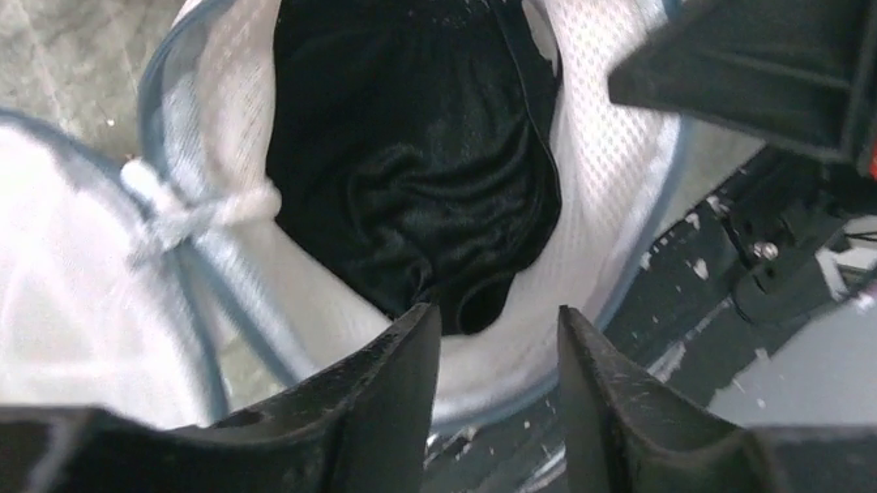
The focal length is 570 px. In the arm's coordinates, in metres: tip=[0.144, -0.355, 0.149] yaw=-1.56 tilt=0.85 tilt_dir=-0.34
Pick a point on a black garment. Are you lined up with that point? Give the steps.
Black garment: at (413, 170)
Going straight down, the gripper lands at: (426, 271)
Error right in the image ≈ -0.002 m
Error up in the image ≈ 0.042 m
Image right, in the arm's axes = (cos(yaw), sin(yaw)) = (cos(-1.56), sin(-1.56)) = (0.011, -1.000)
Image up, in the arm's axes = (-sin(yaw), cos(yaw)) = (1.000, 0.011)
Move = error right · image right + error up · image up = -0.002 · (0.011, -1.000) + 0.042 · (1.000, 0.011) = (0.042, 0.002) m
New position = tip + move = (0.144, -0.355) + (0.042, 0.002) = (0.186, -0.353) m
Distance to move = √(0.042² + 0.002²) = 0.042 m
Lined up (within 0.02 m)? 0.042 ≥ 0.02, so no
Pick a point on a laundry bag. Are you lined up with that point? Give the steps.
Laundry bag: at (140, 268)
Going straight down, the gripper lands at: (426, 271)
Error right in the image ≈ -0.088 m
Error up in the image ≈ 0.013 m
Image right, in the arm's axes = (cos(yaw), sin(yaw)) = (cos(-1.56), sin(-1.56)) = (0.011, -1.000)
Image up, in the arm's axes = (-sin(yaw), cos(yaw)) = (1.000, 0.011)
Move = error right · image right + error up · image up = -0.088 · (0.011, -1.000) + 0.013 · (1.000, 0.011) = (0.012, 0.088) m
New position = tip + move = (0.144, -0.355) + (0.012, 0.088) = (0.156, -0.267) m
Distance to move = √(0.012² + 0.088²) = 0.089 m
Lined up (within 0.02 m)? 0.089 ≥ 0.02, so no
